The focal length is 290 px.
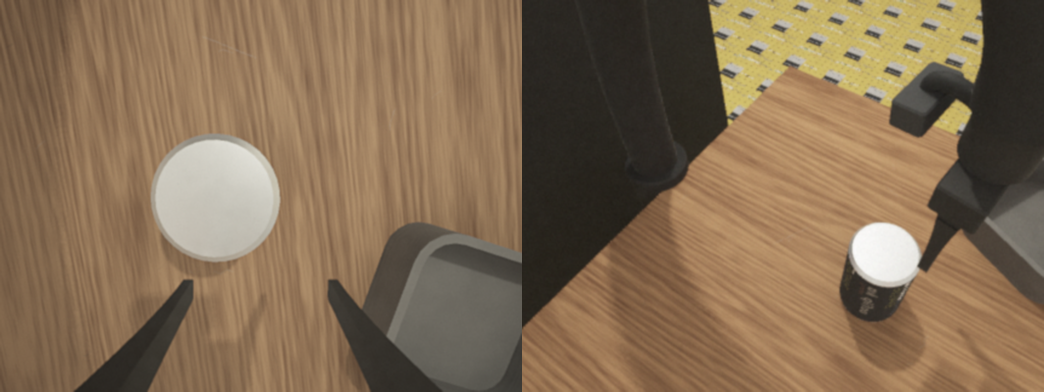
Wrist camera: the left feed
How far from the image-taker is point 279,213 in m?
0.276

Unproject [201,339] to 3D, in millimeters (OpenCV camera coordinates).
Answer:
(-58, 140, 286)

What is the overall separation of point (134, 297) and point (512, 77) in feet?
1.344

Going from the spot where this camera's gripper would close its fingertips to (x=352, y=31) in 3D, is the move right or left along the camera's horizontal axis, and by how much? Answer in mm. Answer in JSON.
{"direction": "right", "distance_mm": 82}

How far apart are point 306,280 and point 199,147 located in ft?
0.593

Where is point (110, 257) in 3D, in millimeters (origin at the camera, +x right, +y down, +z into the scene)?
(-143, 58, 277)

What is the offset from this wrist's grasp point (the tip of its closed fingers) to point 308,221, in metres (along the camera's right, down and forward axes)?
(0.045, -0.020, 0.138)

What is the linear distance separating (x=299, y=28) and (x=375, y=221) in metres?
0.191

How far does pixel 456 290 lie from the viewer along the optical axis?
28.4cm

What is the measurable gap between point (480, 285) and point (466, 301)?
21 mm

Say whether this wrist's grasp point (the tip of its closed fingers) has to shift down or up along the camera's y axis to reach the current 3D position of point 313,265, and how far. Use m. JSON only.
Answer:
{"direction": "down", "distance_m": 0.022}

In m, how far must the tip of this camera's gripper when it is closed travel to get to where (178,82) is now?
0.206

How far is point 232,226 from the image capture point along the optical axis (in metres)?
0.165

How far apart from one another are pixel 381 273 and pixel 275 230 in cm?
10.6

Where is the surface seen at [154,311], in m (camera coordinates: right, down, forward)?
(-0.103, 0.111, 0.282)

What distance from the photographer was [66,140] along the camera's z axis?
0.266 m

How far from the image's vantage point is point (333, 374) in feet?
0.959

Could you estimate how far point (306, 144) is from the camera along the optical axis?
271 mm

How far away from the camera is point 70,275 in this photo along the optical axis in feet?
0.910

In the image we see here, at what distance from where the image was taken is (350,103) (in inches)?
10.57

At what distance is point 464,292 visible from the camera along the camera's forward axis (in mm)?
284

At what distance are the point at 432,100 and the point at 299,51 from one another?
0.431 feet
